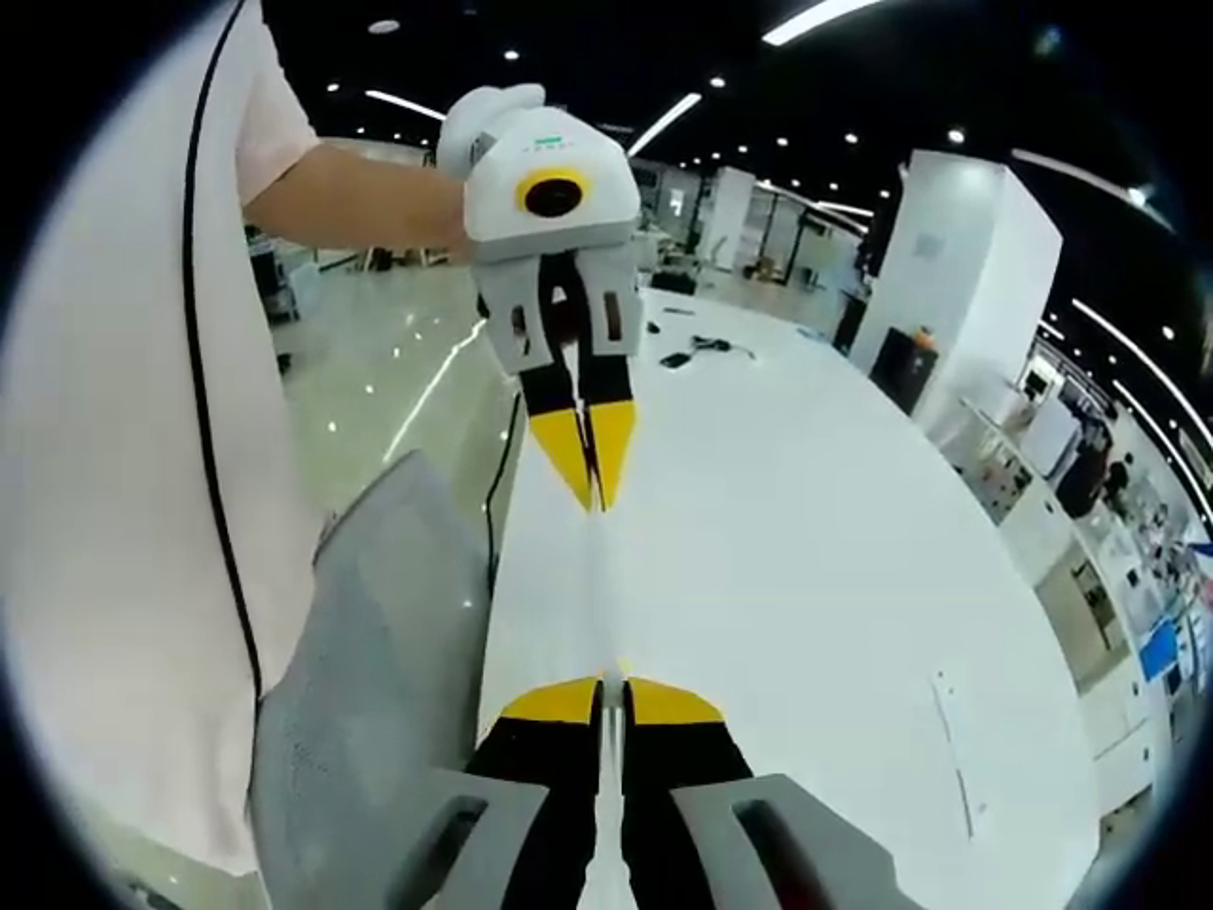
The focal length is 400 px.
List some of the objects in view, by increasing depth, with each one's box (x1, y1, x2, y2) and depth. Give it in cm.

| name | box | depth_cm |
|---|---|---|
| black cable | [660, 336, 756, 370] | 93.9 |
| black speaker | [870, 328, 938, 413] | 206.0 |
| white pillar | [697, 167, 754, 271] | 457.3 |

